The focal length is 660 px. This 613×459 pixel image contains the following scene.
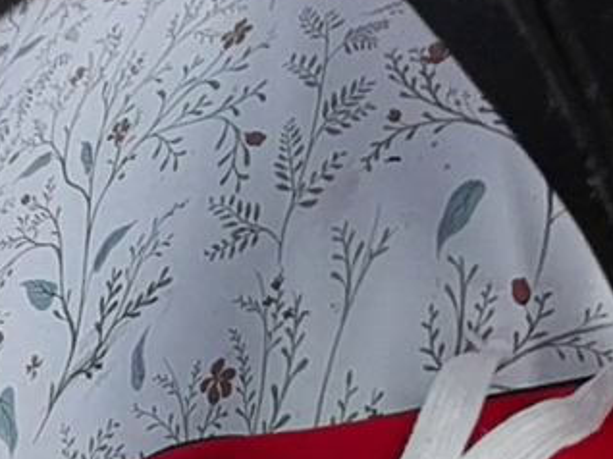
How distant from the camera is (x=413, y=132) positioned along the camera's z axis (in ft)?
0.73

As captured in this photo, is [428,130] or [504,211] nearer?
[504,211]

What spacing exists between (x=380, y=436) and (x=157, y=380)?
0.11m

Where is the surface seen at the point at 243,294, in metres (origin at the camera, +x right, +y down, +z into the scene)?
(-0.021, 0.022, 0.223)

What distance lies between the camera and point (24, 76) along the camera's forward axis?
43.0cm

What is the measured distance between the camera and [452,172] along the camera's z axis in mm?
206

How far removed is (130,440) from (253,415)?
5.1cm

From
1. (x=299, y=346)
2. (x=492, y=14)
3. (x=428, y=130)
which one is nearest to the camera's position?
(x=492, y=14)

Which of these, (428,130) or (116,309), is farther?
(116,309)

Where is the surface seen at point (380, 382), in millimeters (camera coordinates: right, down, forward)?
(21, 43, 180)

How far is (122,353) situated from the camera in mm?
236

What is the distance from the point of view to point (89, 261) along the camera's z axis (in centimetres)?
27.6

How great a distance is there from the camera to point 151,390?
0.724 feet

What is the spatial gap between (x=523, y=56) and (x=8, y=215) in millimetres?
327

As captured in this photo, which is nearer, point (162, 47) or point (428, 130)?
point (428, 130)

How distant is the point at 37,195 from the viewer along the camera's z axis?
33.0cm

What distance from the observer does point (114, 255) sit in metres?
0.27

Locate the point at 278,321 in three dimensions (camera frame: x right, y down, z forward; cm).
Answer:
(-0.9, 2.9, 20.9)

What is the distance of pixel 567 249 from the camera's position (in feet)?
0.57

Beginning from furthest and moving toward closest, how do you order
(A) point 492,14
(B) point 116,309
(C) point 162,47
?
1. (C) point 162,47
2. (B) point 116,309
3. (A) point 492,14

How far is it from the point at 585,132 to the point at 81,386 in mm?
218

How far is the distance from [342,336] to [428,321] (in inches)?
1.08

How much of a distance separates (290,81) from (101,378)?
0.14 metres
